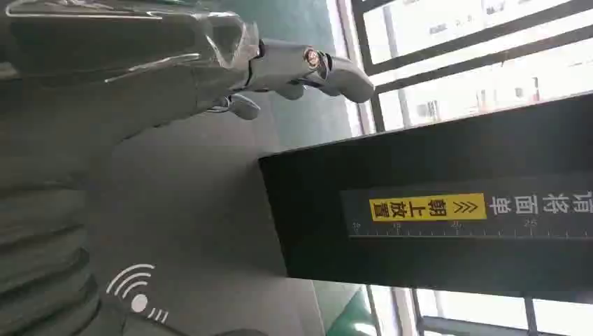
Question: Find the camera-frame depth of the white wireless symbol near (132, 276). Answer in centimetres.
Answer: About 16.4 centimetres.

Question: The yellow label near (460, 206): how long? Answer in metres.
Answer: Estimated 0.073 metres.

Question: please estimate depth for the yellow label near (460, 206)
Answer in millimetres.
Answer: Looks like 191 millimetres.

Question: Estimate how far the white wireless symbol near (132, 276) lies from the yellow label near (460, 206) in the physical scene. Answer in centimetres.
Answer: It comes to 20.0 centimetres.

